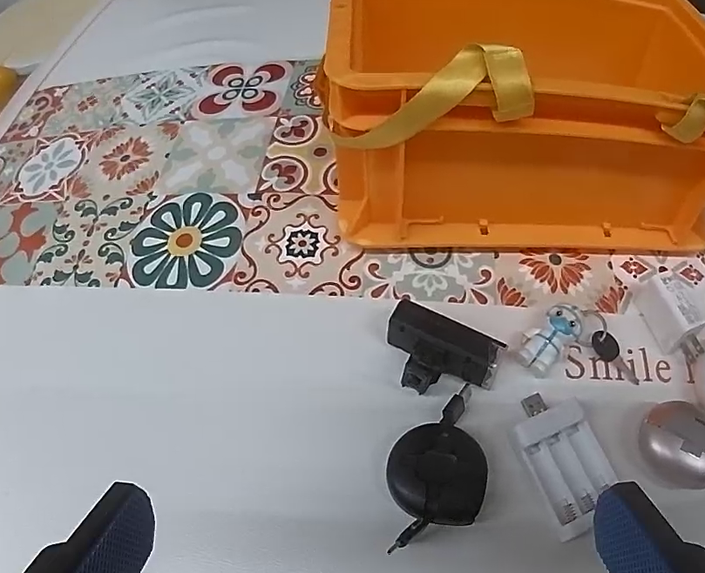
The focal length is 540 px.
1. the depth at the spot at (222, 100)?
49.7 cm.
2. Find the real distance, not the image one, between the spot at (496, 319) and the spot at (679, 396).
13.9 cm.
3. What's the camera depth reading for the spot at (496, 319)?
34.5 cm.
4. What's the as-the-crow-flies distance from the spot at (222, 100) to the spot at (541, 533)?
46.2 cm.
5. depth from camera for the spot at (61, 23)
121.3 cm.
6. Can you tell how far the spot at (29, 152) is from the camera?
48.5 cm.
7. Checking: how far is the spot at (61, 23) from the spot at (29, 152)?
105.6 cm.
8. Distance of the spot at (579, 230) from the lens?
36.4 cm.
